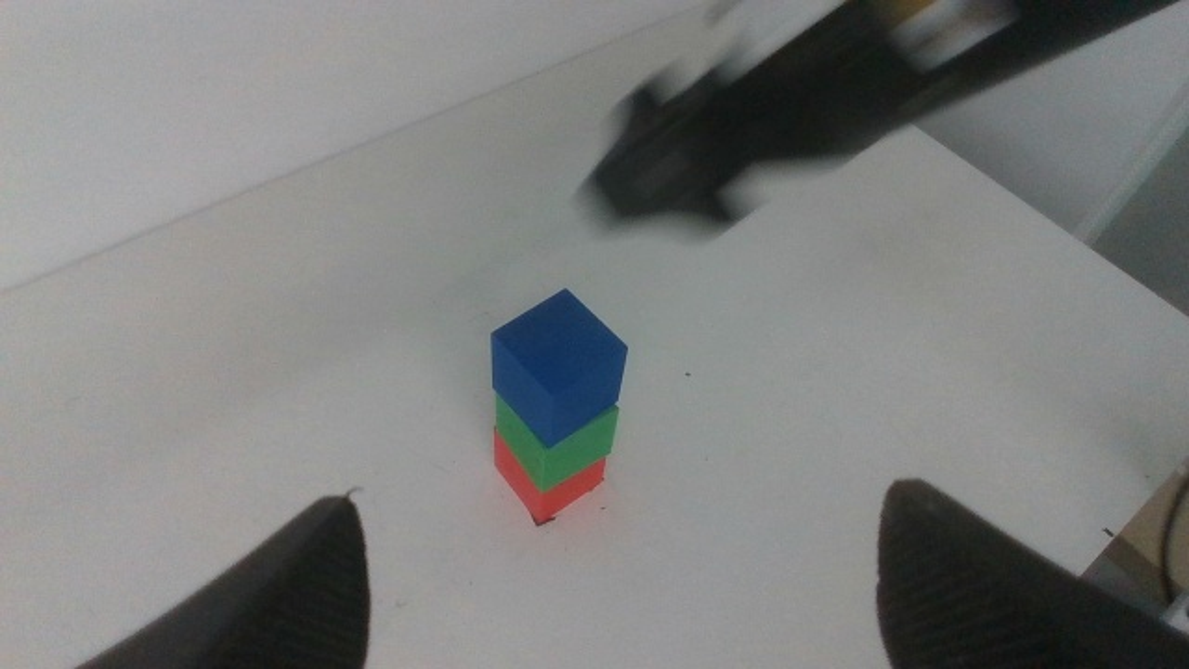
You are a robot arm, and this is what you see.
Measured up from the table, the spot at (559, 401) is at 137 millimeters.
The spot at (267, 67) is 100 millimeters above the table.
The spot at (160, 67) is 128 millimeters above the table.
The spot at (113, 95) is 121 millimeters above the table.
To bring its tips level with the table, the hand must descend 381 millimeters.
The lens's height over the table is 494 millimeters.
